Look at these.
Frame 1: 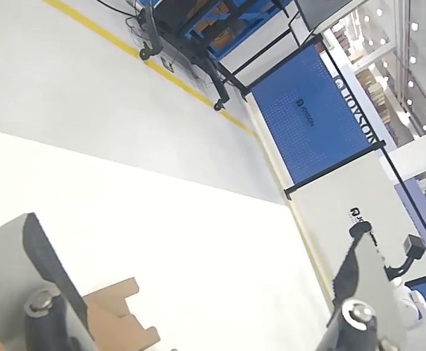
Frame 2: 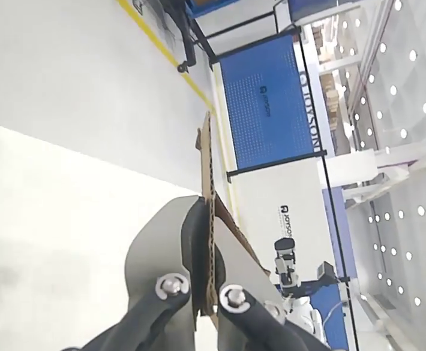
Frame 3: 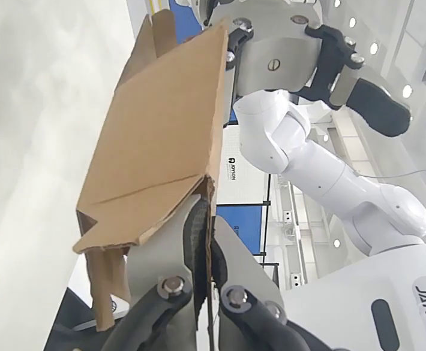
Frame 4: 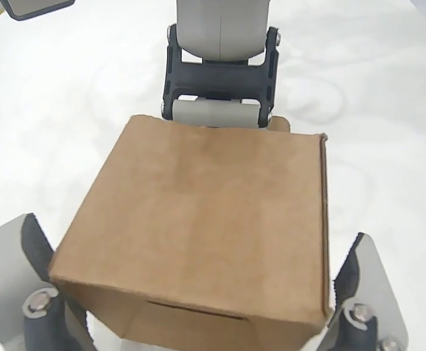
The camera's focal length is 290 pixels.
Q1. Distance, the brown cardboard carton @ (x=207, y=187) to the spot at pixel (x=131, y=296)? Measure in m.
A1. 0.04

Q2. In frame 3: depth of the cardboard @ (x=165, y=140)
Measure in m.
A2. 0.12

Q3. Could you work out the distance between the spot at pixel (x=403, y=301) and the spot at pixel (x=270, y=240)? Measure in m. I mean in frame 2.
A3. 4.77

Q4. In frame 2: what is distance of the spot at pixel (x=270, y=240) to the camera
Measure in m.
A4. 3.35

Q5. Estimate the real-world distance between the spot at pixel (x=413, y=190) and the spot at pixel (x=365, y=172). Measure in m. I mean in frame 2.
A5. 1.86

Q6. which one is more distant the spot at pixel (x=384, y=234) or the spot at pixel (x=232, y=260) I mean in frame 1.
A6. spot at pixel (x=384, y=234)

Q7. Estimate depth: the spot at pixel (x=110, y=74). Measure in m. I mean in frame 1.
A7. 1.66

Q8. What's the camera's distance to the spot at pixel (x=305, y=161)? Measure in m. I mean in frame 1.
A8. 3.51

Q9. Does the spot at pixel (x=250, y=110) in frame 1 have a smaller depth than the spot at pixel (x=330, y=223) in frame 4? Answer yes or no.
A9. no

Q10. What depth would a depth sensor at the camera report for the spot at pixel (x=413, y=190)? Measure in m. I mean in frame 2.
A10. 5.64

